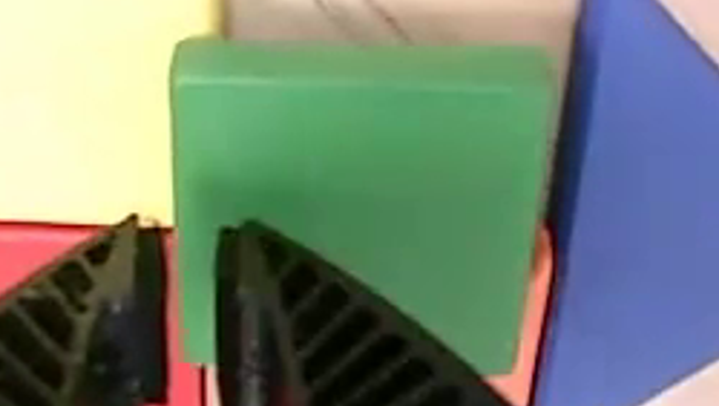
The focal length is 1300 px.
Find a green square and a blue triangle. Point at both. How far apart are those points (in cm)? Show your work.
Green square: at (401, 159), depth: about 12.3 cm
Blue triangle: at (700, 231), depth: about 14.1 cm
Difference in the image plane: about 3.5 cm
Depth difference = 14.1 - 12.3 = 1.8 cm
Distance = sqrt(difference in the image plane^2 + depth difference^2) = sqrt(3.5^2 + 1.8^2) = 3.9 cm
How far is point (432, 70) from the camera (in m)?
0.120
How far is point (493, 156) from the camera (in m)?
0.122
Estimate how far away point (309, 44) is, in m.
0.123
